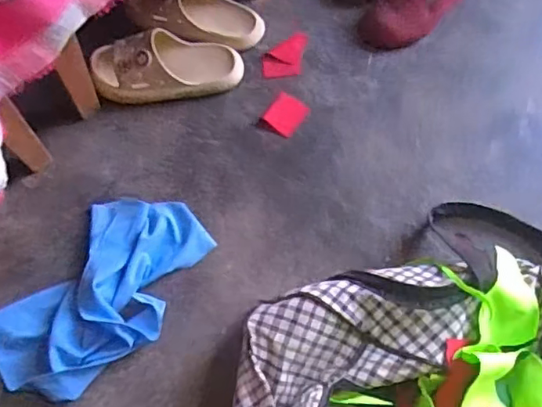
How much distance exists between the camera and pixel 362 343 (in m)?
0.667

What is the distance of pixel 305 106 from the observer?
0.840 m

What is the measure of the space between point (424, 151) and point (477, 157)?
2.95 inches

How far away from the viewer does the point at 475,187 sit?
792 mm

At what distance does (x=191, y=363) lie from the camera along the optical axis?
0.686 m

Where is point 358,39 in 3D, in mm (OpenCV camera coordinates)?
(138, -259, 897)

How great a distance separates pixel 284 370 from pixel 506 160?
439 mm

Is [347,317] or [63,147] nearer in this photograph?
[347,317]

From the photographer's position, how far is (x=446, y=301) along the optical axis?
2.145 feet

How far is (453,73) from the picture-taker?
2.874 feet

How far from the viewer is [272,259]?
748 mm

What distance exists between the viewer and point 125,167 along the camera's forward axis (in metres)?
0.798

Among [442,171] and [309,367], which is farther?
[442,171]

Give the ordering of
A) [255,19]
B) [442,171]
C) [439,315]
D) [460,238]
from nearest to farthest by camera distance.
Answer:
[439,315] → [460,238] → [442,171] → [255,19]

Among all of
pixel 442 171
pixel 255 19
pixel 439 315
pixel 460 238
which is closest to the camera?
pixel 439 315

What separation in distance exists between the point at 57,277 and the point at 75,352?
4.33 inches

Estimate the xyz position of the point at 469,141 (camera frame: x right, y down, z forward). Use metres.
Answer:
(0.288, -0.090, 0.825)

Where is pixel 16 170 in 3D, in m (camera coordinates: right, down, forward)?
(-0.343, -0.045, 0.765)

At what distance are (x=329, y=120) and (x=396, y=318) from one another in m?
0.310

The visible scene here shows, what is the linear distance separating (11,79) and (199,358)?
1.229 ft

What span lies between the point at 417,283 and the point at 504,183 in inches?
9.42

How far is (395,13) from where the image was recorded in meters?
0.908

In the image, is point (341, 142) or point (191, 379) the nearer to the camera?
point (191, 379)
